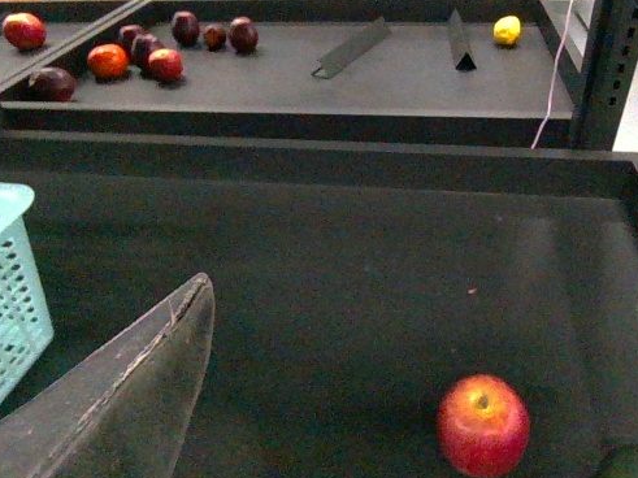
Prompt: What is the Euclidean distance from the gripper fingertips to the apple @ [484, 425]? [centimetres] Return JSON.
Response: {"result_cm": 38.0}

